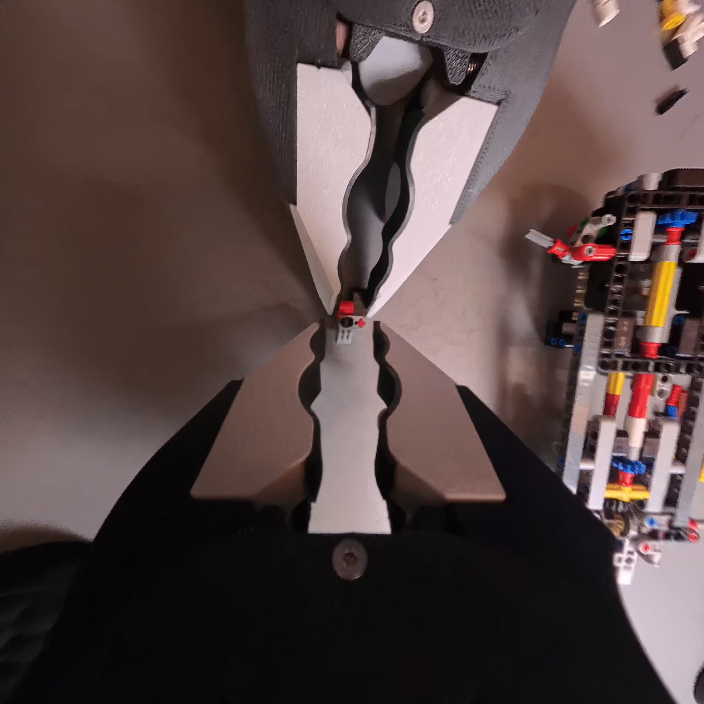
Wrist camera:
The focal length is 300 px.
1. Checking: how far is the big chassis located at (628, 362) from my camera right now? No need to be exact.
152 millimetres
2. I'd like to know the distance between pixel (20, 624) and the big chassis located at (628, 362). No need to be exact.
322 millimetres
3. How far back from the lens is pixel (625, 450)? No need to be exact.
160 millimetres
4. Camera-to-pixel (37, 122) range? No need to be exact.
140 millimetres
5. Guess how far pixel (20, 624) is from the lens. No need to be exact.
138 millimetres
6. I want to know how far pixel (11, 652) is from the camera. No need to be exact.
138 millimetres
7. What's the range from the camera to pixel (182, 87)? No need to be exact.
149 millimetres
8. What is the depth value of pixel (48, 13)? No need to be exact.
138 millimetres
